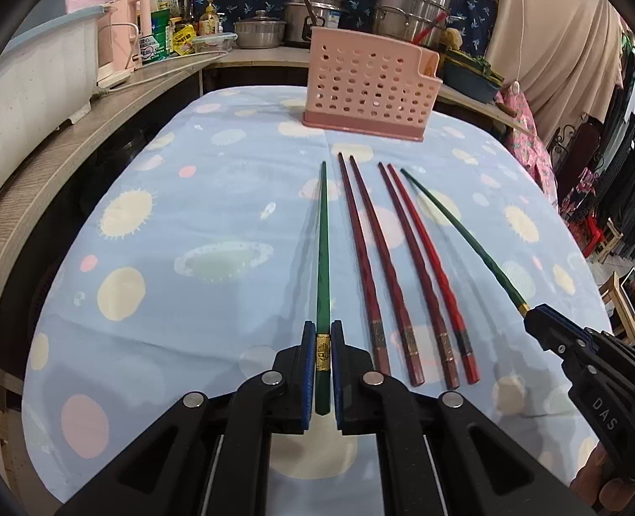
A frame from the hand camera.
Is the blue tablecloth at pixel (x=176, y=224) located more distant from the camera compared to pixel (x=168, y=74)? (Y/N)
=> N
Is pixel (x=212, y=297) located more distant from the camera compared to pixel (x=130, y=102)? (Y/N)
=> N
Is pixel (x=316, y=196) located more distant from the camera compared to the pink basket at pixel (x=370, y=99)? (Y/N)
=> N
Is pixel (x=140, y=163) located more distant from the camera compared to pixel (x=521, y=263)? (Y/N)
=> Y
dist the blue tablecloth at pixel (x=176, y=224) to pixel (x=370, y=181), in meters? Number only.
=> 0.191
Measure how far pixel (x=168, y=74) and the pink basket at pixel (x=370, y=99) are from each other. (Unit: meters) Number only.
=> 0.364
